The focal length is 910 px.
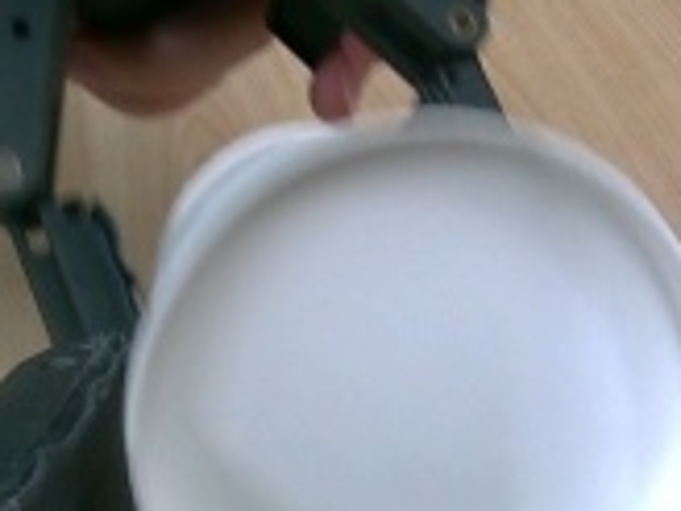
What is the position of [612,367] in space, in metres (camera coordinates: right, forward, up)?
(0.026, 0.084, -0.011)

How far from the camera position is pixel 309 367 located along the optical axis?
0.085 m

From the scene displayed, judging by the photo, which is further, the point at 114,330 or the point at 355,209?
the point at 114,330

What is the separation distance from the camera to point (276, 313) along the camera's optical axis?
85mm

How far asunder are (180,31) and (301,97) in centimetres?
16.9

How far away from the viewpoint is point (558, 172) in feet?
0.275

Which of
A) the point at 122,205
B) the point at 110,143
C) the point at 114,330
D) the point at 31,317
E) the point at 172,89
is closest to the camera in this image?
the point at 114,330

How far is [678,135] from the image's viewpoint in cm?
31.1

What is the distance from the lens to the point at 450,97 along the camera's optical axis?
0.526ft

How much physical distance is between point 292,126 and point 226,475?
292 millimetres

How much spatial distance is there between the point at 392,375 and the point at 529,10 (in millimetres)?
321

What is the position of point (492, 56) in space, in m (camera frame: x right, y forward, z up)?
(0.060, 0.365, 0.078)

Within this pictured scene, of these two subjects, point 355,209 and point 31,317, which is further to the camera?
point 31,317

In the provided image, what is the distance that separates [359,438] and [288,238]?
0.79 inches

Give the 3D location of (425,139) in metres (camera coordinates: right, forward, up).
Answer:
(0.008, 0.084, 0.010)

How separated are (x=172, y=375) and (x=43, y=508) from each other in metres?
0.019

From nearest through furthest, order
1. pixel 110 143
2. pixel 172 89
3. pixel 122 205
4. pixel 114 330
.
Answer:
pixel 114 330
pixel 172 89
pixel 122 205
pixel 110 143

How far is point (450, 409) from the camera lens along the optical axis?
0.278ft

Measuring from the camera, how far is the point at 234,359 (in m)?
0.085

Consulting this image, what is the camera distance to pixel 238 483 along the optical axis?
8.5 centimetres

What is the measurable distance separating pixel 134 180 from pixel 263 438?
0.300m

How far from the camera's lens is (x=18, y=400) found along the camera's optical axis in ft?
0.271

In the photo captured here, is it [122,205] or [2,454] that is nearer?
[2,454]
